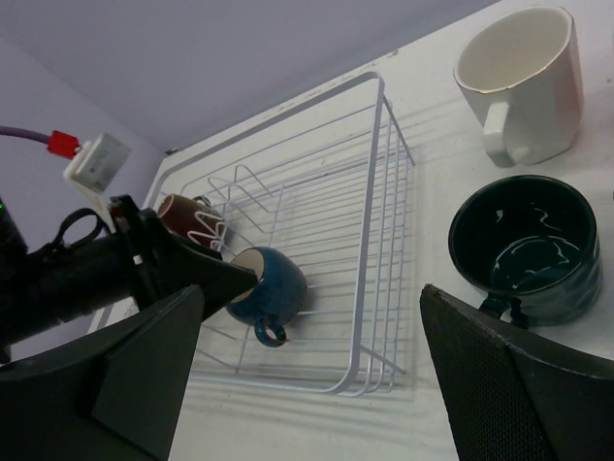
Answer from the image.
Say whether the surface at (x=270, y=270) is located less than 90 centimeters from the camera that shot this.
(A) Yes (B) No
A
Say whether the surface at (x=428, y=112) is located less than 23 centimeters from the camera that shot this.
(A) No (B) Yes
A
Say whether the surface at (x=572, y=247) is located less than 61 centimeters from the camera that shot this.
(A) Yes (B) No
A
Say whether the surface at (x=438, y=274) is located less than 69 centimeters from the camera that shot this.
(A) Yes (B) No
A
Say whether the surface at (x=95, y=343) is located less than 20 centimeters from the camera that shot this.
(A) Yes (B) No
A
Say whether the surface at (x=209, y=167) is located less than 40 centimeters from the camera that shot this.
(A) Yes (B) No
B
